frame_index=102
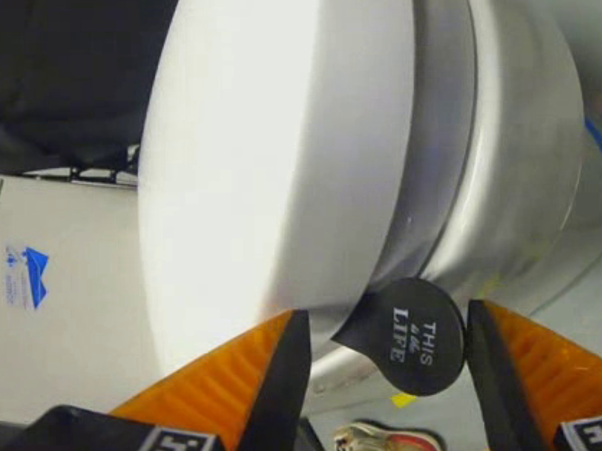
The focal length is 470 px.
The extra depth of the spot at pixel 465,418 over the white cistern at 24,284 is 19 cm.
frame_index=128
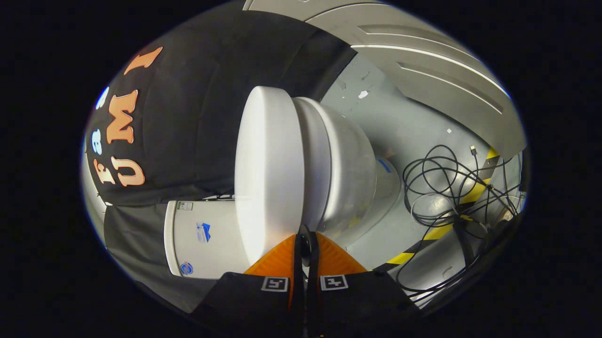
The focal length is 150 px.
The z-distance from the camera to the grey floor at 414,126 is 43 cm.
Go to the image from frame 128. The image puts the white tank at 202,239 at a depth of 38 cm.
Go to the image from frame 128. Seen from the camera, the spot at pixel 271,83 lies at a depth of 71 cm.
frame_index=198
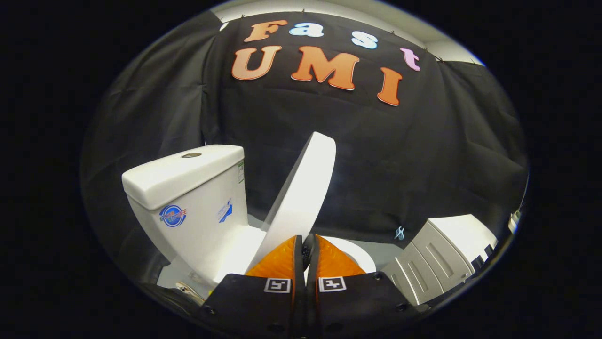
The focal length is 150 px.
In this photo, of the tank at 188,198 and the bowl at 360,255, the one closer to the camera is the tank.
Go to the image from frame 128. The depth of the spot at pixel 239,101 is 72 cm.
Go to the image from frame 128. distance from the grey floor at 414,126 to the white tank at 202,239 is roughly 85 cm
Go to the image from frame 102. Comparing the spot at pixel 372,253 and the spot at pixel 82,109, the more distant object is the spot at pixel 82,109.
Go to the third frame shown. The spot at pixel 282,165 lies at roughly 100 cm from the camera.
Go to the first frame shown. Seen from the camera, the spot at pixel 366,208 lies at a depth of 13 cm.
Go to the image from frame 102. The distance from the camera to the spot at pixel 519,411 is 9 cm.
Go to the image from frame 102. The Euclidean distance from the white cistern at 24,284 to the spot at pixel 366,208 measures 47 cm.
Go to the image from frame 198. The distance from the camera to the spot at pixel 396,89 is 75 cm.
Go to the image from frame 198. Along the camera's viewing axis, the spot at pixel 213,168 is 28 cm out.
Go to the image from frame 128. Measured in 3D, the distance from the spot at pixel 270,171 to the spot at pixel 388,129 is 57 cm.
